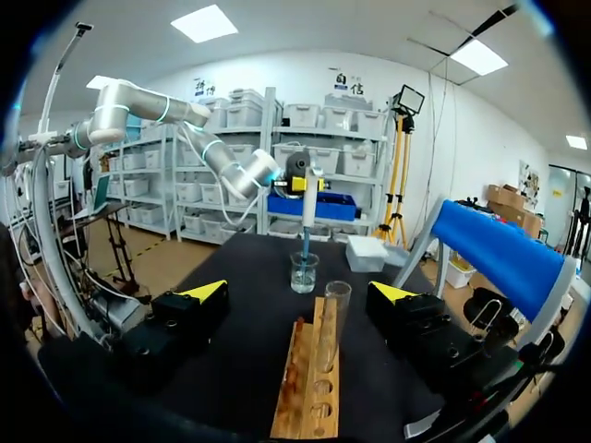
**Depth check: which is nearer the camera, point (263,378) or point (253,353)?**
Point (263,378)

**Estimate the camera's range to point (159,252).**
1.86m

**Depth comparison between point (254,65) and point (452,306): which is farther?**
Point (254,65)

**In this picture, how far from the camera is point (331,209)?**
1.78m

**How far off is point (294,272) from whoever took this picture?**
0.43m

